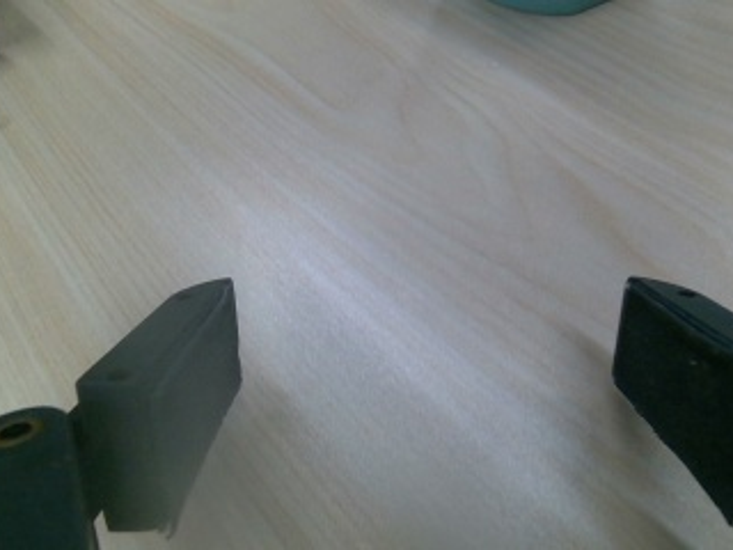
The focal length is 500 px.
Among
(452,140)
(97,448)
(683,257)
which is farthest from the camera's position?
(452,140)

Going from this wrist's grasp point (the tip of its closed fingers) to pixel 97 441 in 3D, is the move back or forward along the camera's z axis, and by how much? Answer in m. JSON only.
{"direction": "back", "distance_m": 0.048}

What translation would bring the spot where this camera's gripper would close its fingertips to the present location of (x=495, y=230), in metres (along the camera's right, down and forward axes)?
(0.021, -0.018, 0.016)

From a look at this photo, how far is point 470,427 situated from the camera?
104mm

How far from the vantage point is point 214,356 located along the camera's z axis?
8.3 centimetres

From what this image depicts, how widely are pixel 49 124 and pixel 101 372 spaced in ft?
0.444

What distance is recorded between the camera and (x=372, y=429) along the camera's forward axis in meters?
0.106

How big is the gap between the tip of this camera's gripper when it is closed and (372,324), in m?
0.014

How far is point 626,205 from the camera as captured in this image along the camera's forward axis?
0.421 ft

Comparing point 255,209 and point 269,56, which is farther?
point 269,56

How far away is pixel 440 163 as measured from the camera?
14.1 cm

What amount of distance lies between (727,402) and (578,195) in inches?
3.03

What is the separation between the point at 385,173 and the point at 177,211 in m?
0.059

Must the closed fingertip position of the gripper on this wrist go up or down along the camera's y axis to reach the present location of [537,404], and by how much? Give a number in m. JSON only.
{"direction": "down", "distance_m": 0.021}

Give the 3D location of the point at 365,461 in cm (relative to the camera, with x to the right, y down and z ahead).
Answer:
(0.0, 3.9, 10.3)

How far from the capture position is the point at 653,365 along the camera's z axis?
79mm

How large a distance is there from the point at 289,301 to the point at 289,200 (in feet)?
0.103

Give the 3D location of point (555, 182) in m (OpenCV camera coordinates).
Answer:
(0.052, -0.025, 0.134)

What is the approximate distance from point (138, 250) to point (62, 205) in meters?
0.032

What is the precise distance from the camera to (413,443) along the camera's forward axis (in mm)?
104

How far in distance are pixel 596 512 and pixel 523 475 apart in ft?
0.048

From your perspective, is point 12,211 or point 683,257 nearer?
point 683,257

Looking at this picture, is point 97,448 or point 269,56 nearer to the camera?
point 97,448

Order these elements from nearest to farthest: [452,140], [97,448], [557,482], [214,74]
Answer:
[97,448]
[557,482]
[452,140]
[214,74]

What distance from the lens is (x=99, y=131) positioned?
0.526 feet

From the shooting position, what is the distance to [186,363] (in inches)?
2.86

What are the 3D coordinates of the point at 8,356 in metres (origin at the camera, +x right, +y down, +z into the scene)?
(-0.087, 0.020, 0.123)
